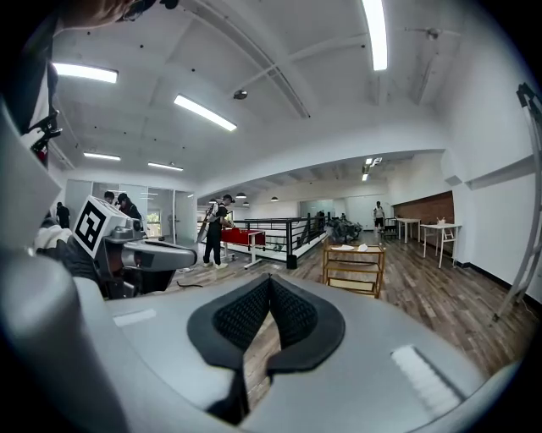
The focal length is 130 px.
Input: Under 2 meters from the camera, the surface at (244, 130)? Reply YES or NO.
Output: NO.
Input: How far back from the lens is the surface at (224, 239) in meters?
Output: The surface at (224, 239) sits about 2.70 meters away.
Input: How far away does the surface at (286, 97) sit from the point where this was shot in meters?
Output: It's roughly 2.05 meters from the lens.
Input: Verify: the surface at (231, 275) has smaller depth from the camera than the surface at (189, 221). Reply YES or NO.
Output: YES.
Input: how much deeper in the frame is the surface at (174, 184) than the surface at (335, 139)
In meters, please.
Output: 2.31 meters.
